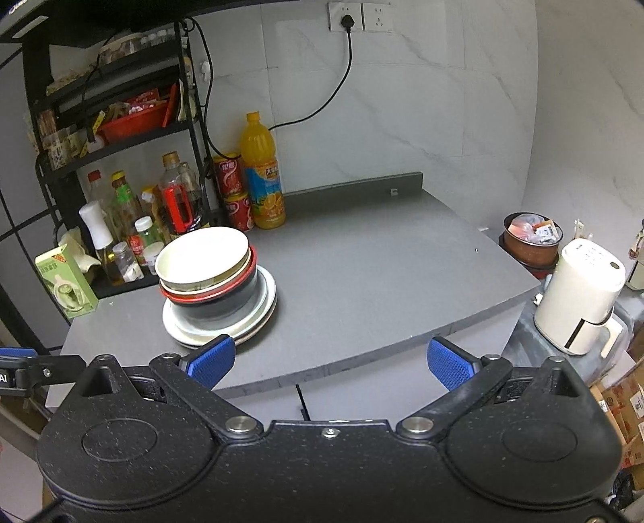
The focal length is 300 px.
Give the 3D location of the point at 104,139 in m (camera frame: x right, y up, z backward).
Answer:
(-0.477, 0.262, -0.452)

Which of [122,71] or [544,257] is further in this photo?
[544,257]

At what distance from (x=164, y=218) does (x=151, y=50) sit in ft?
1.201

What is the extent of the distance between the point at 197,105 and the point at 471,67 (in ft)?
2.610

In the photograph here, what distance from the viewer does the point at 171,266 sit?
42.7cm

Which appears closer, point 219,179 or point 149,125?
point 149,125

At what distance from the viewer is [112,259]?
0.537 m

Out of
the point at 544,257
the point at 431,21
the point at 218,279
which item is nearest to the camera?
the point at 218,279

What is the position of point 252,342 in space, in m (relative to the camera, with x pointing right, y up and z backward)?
(-0.119, -0.122, -0.439)

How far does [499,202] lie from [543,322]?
55.8 centimetres

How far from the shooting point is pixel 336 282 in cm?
54.2

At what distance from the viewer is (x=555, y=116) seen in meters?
0.751

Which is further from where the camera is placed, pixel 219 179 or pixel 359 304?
pixel 219 179

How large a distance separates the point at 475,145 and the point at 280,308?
0.822 metres

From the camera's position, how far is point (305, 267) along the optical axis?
584mm

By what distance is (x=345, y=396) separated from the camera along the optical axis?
1.565 feet

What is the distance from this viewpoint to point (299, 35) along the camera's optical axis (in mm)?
554

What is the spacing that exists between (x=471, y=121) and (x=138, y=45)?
93.6cm

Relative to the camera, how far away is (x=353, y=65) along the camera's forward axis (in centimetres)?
62.9

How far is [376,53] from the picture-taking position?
0.621 meters

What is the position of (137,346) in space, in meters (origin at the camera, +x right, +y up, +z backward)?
(-0.344, -0.148, -0.436)

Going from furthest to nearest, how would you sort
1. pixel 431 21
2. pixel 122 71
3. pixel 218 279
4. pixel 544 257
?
pixel 544 257
pixel 431 21
pixel 122 71
pixel 218 279

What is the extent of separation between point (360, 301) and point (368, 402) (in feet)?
0.644
